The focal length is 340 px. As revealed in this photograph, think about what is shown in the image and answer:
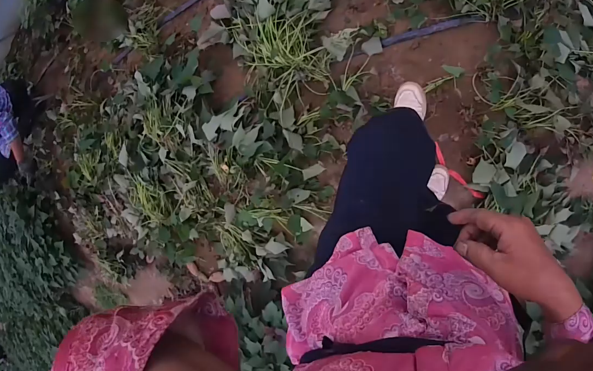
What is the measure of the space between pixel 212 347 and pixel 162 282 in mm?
1656

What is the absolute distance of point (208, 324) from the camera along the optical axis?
0.175 m

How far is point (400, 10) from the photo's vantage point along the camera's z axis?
2.774 feet

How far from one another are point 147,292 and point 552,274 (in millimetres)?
1905

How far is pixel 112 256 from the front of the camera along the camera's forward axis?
156.0cm

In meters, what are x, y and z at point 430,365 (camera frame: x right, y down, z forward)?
(0.100, 0.139, 0.218)

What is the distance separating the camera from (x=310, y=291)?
443 millimetres

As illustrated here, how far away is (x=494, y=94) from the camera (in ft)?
2.438

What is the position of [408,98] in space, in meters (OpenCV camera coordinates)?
(0.291, -0.240, 0.848)

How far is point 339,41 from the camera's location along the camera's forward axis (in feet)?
2.700

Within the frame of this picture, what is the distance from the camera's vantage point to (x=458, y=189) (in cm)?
98.8

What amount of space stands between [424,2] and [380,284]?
82.5 centimetres

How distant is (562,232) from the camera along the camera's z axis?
79.8 cm

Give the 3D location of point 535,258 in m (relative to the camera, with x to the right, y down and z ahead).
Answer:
(0.211, 0.061, 0.238)

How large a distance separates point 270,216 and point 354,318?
815 millimetres

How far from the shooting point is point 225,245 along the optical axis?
1.358 m

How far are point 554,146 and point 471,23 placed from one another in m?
0.457
